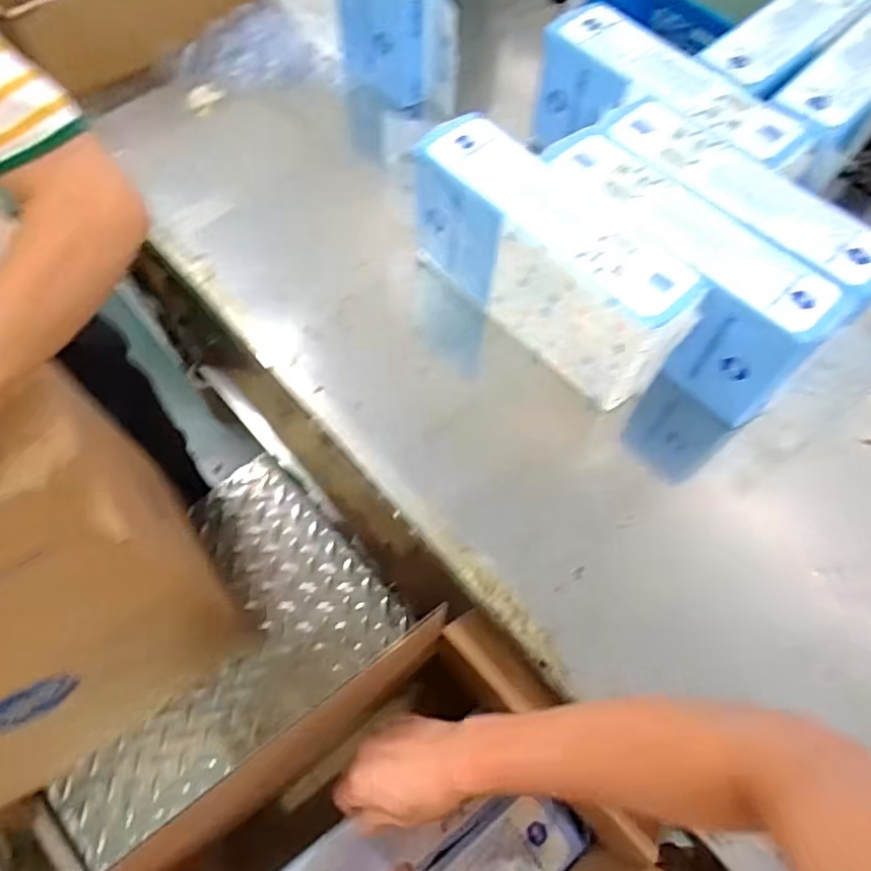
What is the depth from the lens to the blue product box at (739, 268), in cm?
67.3
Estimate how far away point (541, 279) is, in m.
0.64
